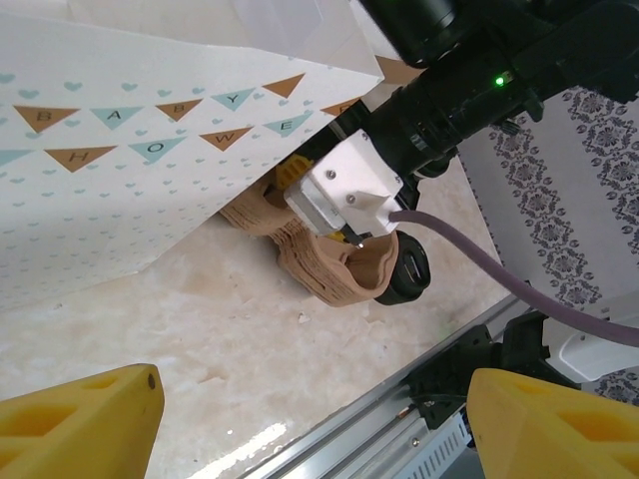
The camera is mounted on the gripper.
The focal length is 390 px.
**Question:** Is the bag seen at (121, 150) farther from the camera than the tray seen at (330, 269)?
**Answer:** Nope

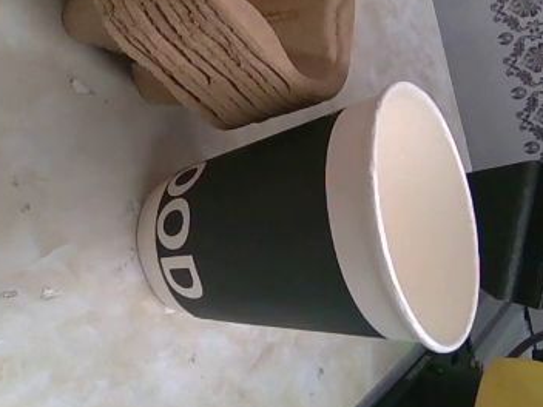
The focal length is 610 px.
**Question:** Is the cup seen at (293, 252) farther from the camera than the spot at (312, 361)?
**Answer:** Nope

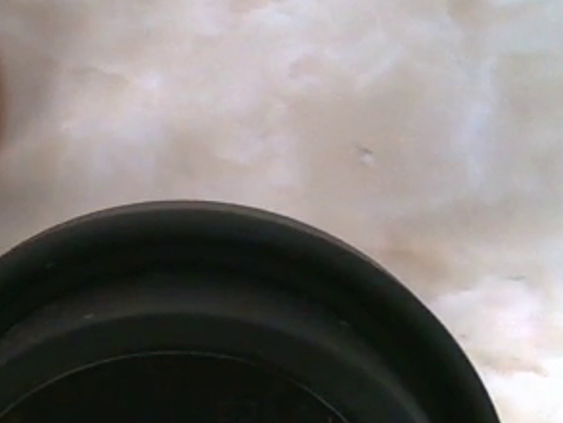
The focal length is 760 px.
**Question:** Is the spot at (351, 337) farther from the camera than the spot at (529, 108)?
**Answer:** Nope

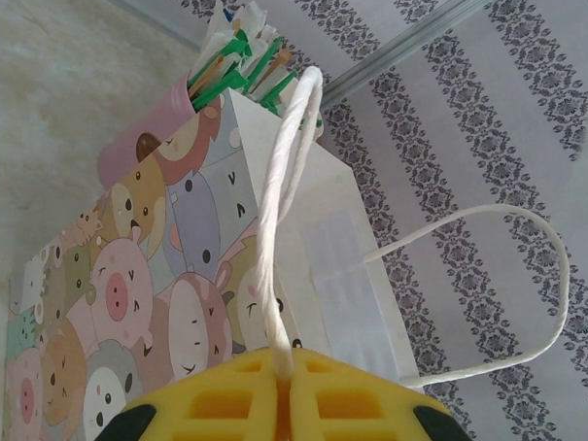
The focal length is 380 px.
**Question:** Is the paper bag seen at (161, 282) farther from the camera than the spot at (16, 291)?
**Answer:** Nope

